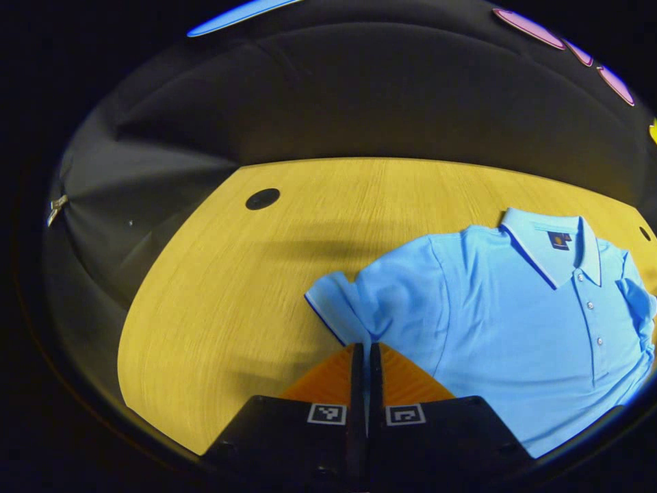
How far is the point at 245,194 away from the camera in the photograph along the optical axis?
327 mm

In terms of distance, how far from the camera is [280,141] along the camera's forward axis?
1.056 ft

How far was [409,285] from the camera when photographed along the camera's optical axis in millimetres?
162

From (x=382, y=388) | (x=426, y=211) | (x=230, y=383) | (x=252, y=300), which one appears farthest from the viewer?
(x=426, y=211)

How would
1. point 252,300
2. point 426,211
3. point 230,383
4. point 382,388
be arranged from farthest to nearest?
1. point 426,211
2. point 252,300
3. point 230,383
4. point 382,388

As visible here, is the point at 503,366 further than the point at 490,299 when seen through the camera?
No

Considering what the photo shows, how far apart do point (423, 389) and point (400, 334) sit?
0.218ft

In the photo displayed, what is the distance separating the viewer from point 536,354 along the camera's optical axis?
3.44 inches

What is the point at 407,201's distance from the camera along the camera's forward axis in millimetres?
241

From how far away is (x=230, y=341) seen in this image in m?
0.156

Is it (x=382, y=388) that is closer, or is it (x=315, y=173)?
(x=382, y=388)

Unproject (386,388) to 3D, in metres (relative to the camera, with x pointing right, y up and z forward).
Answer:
(0.022, -0.073, 0.077)

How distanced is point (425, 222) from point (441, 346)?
14.3 centimetres

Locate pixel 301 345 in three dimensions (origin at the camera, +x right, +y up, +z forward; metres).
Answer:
(-0.023, -0.083, 0.148)

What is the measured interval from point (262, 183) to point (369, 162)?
17.8 cm

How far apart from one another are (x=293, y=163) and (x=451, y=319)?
1.193ft

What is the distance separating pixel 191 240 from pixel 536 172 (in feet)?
1.885

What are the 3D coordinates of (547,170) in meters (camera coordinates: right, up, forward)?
(0.371, 0.160, 0.212)

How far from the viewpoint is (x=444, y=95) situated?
18.0 centimetres

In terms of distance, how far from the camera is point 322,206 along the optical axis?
26.2cm

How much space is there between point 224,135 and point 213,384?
15.82 inches

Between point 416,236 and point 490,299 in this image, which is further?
point 416,236

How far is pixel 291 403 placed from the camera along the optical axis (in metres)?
0.064
